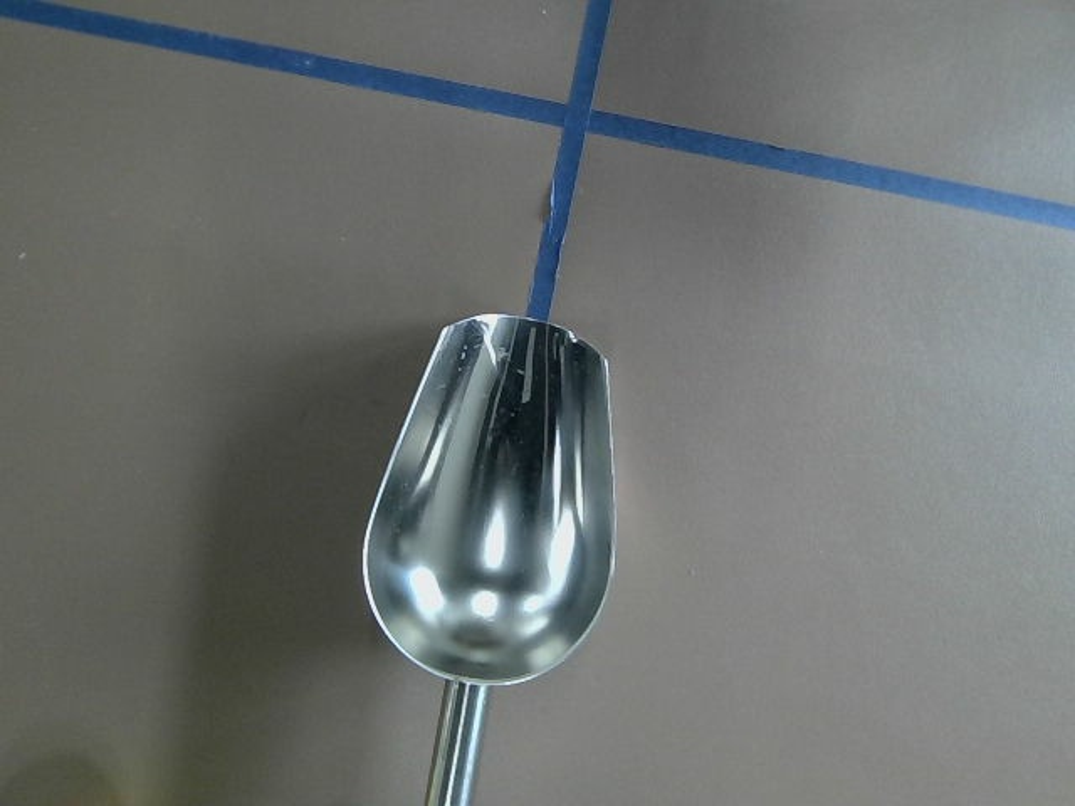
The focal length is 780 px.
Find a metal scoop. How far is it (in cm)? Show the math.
Pixel: (491, 536)
Edges: (370, 525), (602, 602)
Size in pixels = sqrt((602 - 370)**2 + (602 - 525)**2) = 244 px
Actual size ~ 9.8 cm
Depth = focal length * actual size / size in pixels = 780 * 9.8 / 244 = 31.3 cm
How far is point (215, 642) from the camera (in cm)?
34.6
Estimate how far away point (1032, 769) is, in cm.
35.6
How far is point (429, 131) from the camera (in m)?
0.340
